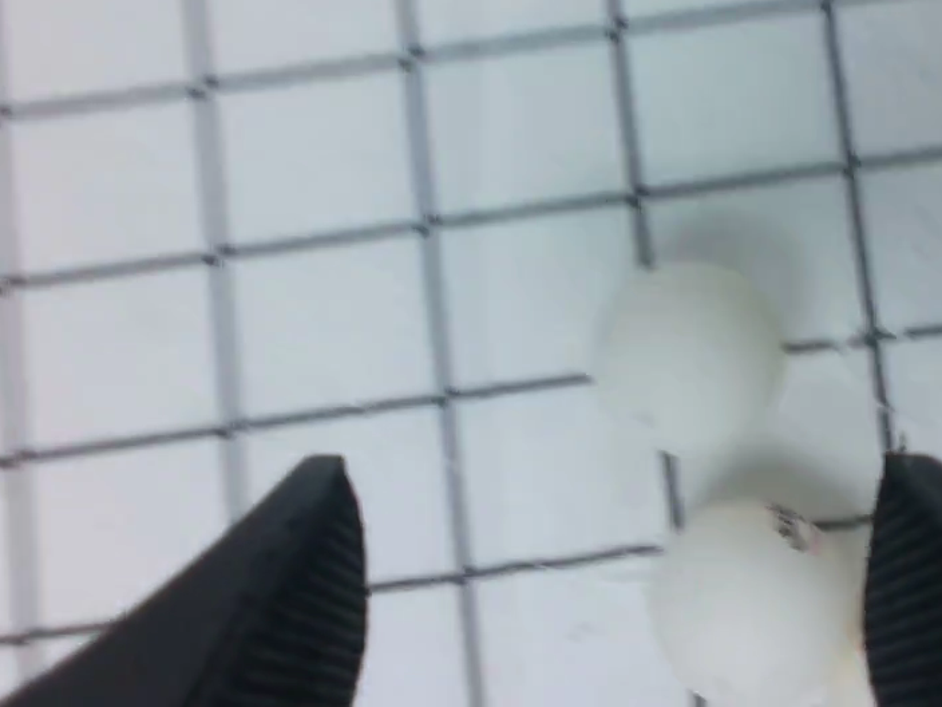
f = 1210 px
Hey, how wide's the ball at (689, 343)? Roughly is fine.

about 4 cm

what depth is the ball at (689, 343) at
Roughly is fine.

about 24 cm

